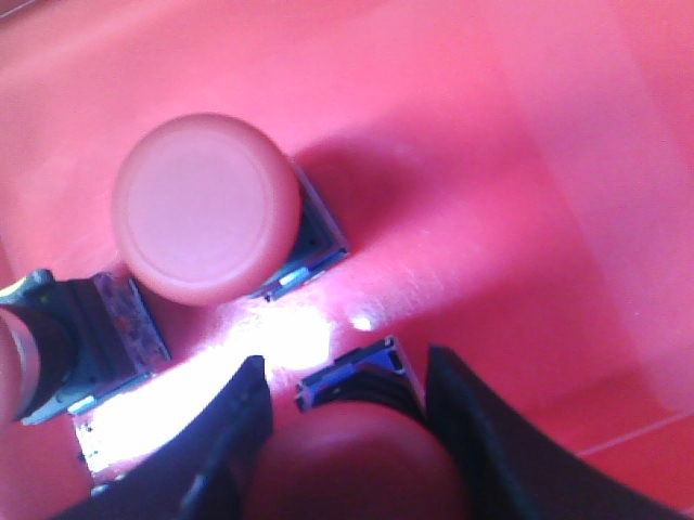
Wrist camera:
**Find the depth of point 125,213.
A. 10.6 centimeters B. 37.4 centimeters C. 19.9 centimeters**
A

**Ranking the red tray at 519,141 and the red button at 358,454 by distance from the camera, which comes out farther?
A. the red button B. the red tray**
B

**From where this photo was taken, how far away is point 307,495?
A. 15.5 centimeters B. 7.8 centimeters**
B

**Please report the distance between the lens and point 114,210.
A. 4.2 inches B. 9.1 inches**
A

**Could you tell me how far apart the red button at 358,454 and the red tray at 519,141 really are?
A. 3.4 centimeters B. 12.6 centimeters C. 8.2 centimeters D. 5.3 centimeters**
B

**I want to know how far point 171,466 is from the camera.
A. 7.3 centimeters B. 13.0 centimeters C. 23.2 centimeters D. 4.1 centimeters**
A

